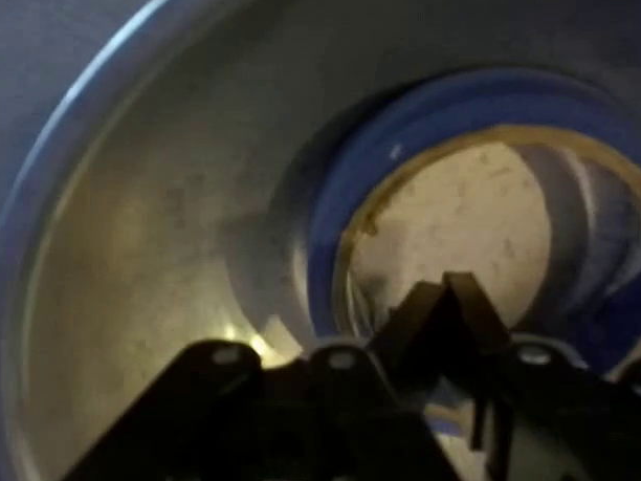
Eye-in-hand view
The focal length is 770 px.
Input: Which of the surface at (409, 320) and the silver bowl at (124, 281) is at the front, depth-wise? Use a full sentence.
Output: From the camera's viewpoint, the closer of the surface at (409, 320) and the silver bowl at (124, 281) is the surface at (409, 320).
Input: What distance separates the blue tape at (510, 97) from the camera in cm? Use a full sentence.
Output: The distance between the lens and the blue tape at (510, 97) is 16.9 centimeters.
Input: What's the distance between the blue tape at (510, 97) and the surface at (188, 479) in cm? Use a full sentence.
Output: From the blue tape at (510, 97) to the surface at (188, 479) it is 11.1 centimeters.
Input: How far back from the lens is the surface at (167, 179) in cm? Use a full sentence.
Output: Looking through the camera, the surface at (167, 179) is about 17.9 centimeters away.
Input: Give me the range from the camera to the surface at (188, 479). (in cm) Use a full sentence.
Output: In camera coordinates, the surface at (188, 479) has a depth of 9.8 centimeters.
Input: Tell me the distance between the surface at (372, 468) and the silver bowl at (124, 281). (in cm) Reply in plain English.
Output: Straight-line distance, the surface at (372, 468) to the silver bowl at (124, 281): 10.5 centimeters.
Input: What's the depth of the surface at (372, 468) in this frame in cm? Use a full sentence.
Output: From the look of it, the surface at (372, 468) is 9.4 centimeters from the camera.
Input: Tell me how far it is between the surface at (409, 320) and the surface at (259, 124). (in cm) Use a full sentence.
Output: The estimated distance from the surface at (259, 124) to the surface at (409, 320) is 6.3 centimeters.
